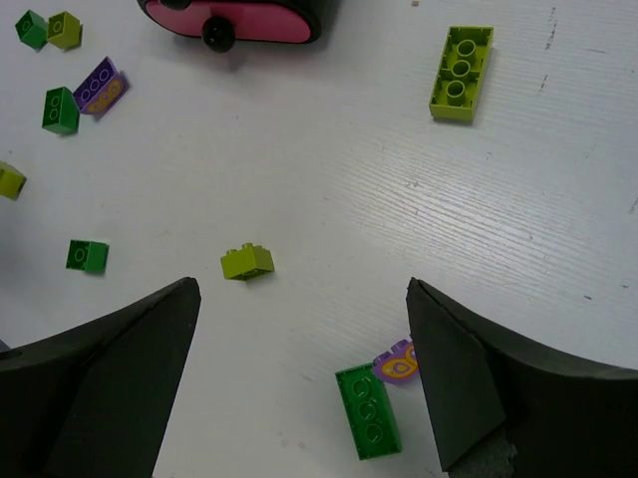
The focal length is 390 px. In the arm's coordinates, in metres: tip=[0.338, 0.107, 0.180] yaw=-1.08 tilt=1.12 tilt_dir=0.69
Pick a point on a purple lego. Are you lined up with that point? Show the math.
Purple lego: at (395, 367)
Where the gripper would land if lowered straight down: (390, 305)
Gap right in the picture ~ 0.009 m
Gap up in the picture ~ -0.043 m
Picture right, in the arm's axes = (cos(yaw), sin(yaw)) = (cos(-1.08), sin(-1.08)) = (0.471, -0.882)
Picture up, in the arm's axes = (-sin(yaw), cos(yaw)) = (0.882, 0.471)
Move = gap right * picture right + gap up * picture up = 0.009 * (0.471, -0.882) + (-0.043) * (0.882, 0.471) = (-0.034, -0.028) m
Target = tip + move = (0.338, 0.107) + (-0.034, -0.028) = (0.304, 0.079) m
Length of the move = sqrt((-0.034)**2 + (-0.028)**2) = 0.044 m
Lined up (within 0.02 m)? 0.044 >= 0.02, so no
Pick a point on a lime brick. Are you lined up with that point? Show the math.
Lime brick: at (466, 52)
Where the gripper would land if lowered straight down: (390, 305)
Gap right in the picture ~ 0.067 m
Gap up in the picture ~ 0.185 m
Picture right, in the arm's axes = (cos(yaw), sin(yaw)) = (cos(-1.08), sin(-1.08)) = (0.471, -0.882)
Picture up, in the arm's axes = (-sin(yaw), cos(yaw)) = (0.882, 0.471)
Move = gap right * picture right + gap up * picture up = 0.067 * (0.471, -0.882) + 0.185 * (0.882, 0.471) = (0.195, 0.028) m
Target = tip + move = (0.338, 0.107) + (0.195, 0.028) = (0.533, 0.135) m
Length of the move = sqrt(0.195**2 + 0.028**2) = 0.197 m
Lined up (within 0.02 m)? 0.197 >= 0.02, so no
